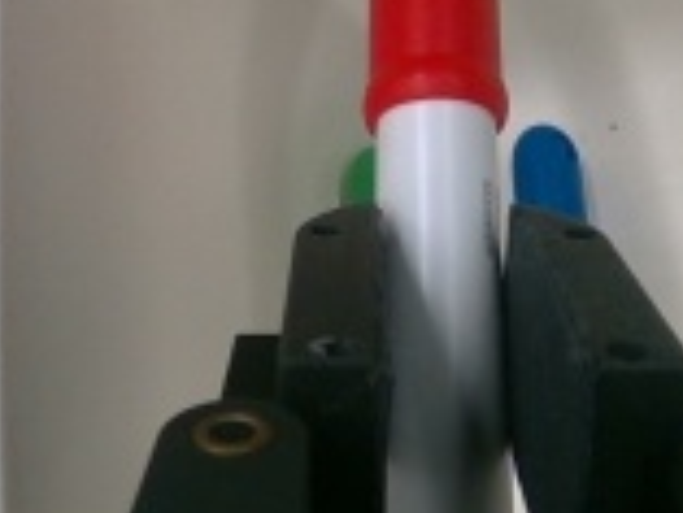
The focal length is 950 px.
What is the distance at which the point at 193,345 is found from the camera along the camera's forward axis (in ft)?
0.412

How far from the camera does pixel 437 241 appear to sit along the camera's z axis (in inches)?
3.93

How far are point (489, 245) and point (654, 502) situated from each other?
0.036 meters

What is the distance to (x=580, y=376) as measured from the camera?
0.075 m

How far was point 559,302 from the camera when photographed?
0.275 ft

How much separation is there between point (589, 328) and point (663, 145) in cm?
16.2

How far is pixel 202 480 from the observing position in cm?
6.6

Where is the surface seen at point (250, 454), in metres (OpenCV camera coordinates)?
(-0.007, 0.014, 0.069)

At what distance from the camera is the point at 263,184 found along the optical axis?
178 mm

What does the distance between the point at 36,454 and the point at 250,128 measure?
0.313 feet

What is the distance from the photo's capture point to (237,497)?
0.210 ft

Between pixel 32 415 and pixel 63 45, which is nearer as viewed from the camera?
pixel 32 415

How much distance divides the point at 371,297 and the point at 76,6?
0.201 ft

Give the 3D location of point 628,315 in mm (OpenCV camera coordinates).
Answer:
(24, 5, 81)

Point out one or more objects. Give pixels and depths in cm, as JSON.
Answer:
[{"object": "red marker", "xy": [432, 128], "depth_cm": 10.7}]

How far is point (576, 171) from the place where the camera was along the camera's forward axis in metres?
0.219

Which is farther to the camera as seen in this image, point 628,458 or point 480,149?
point 480,149

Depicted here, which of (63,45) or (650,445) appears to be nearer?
(650,445)
